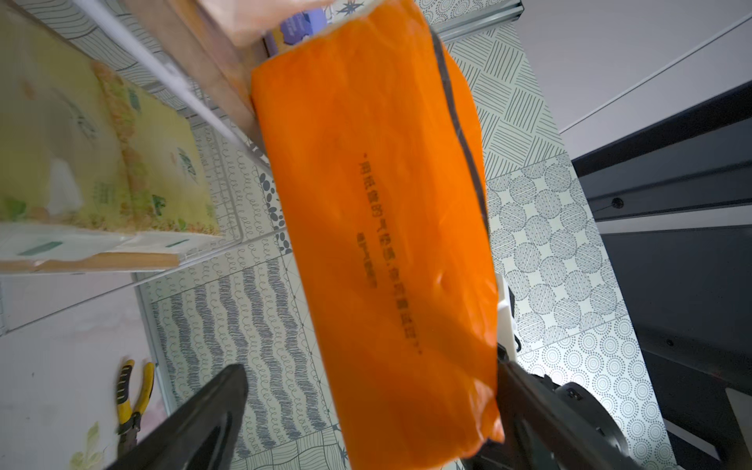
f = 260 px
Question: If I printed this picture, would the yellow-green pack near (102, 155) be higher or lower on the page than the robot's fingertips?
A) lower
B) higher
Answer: B

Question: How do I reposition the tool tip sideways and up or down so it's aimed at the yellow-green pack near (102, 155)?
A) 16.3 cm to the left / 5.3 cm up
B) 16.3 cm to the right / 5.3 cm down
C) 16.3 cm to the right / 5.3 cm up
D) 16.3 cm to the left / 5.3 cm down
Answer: A

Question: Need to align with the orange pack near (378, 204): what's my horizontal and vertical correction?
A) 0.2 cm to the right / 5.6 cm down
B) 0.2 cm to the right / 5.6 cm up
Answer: B

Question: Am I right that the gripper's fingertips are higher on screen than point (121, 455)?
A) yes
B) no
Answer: A

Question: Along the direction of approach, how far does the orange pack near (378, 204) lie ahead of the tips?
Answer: 1.8 cm.

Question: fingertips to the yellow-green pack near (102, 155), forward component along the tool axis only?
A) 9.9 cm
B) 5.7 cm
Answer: A

